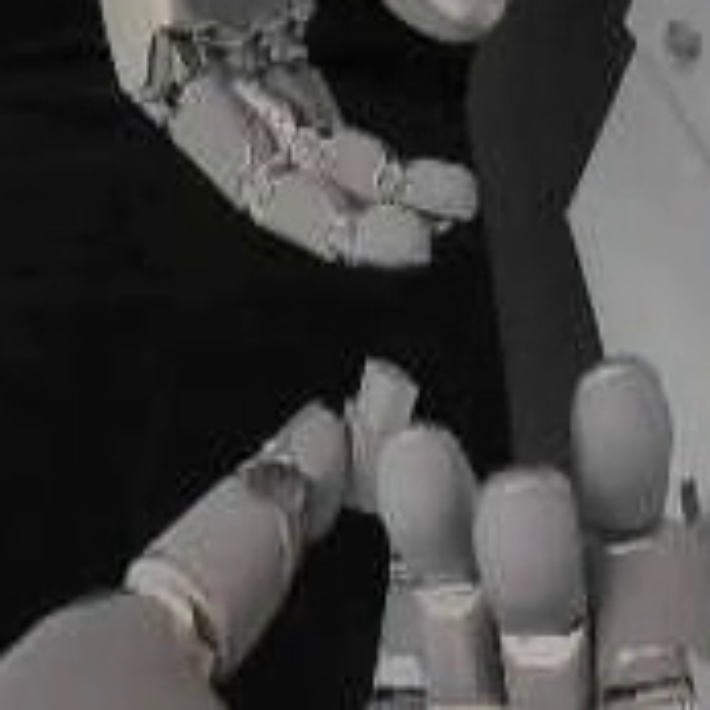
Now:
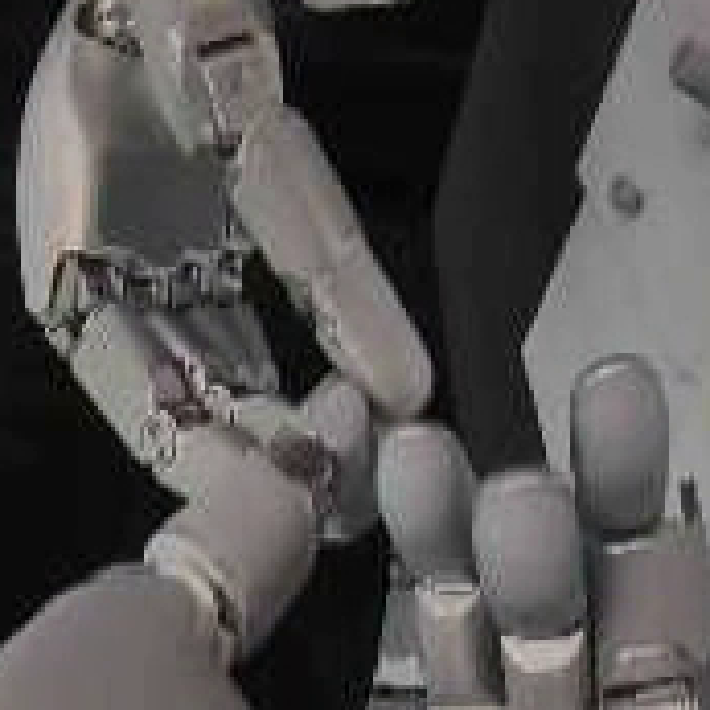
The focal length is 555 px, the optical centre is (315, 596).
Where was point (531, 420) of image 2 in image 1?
[581, 292]
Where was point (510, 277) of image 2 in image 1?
[550, 142]
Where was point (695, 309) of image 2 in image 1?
out of view
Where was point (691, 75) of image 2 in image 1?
out of view
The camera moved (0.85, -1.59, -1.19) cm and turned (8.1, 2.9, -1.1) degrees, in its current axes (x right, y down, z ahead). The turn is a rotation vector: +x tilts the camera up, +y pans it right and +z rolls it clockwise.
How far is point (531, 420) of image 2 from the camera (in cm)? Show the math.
In image 1: (581, 292)
Lens distortion: too large to triangulate
Depth: about 36.1 cm
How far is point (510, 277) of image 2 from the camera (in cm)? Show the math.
In image 1: (550, 142)
Lens distortion: too large to triangulate
Depth: about 40.7 cm
